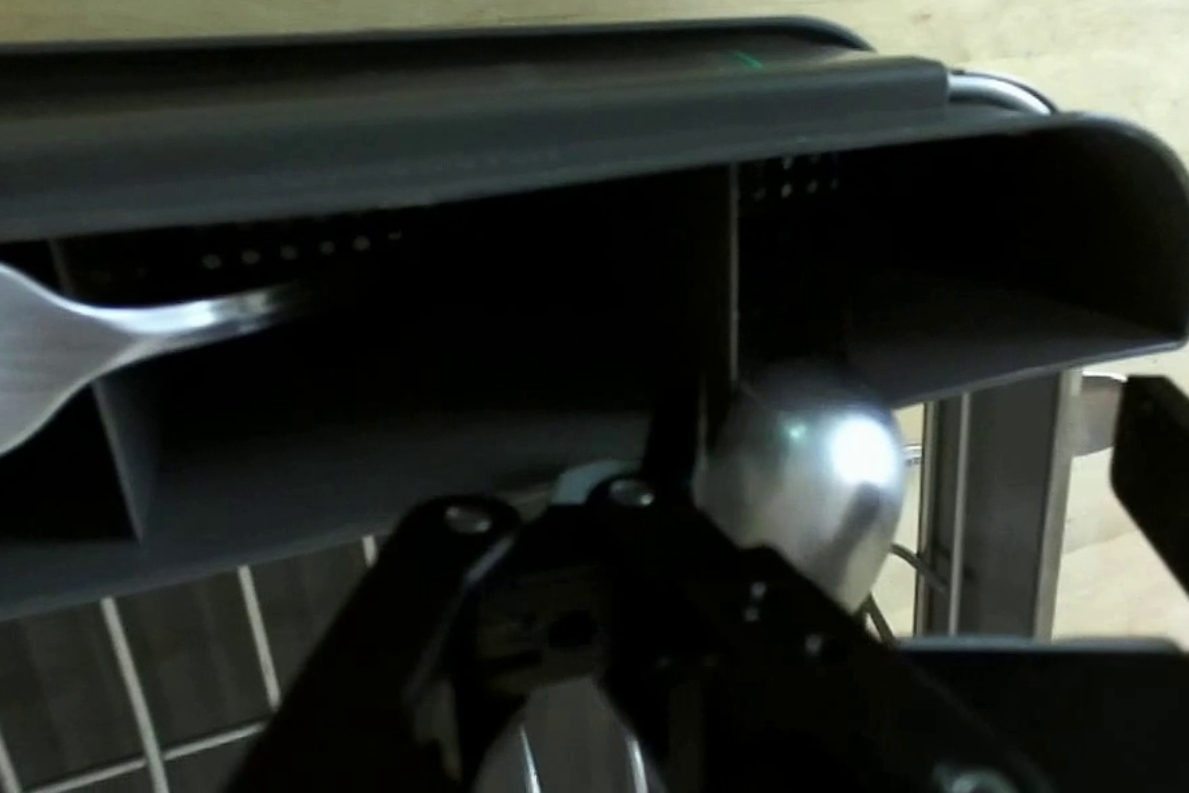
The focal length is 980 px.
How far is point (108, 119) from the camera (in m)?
0.151
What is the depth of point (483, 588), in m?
0.103
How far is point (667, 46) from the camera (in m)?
0.241
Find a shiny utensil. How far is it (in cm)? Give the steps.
Location: (805, 478)
Edge pixels: (728, 419), (898, 520)
Span in the image = sqrt((898 - 728)^2 + (520 - 419)^2) = 198 px
True span: about 3.5 cm
Distance = focal length * true span / span in the image = 980 * 3.5 / 198 = 17.3 cm
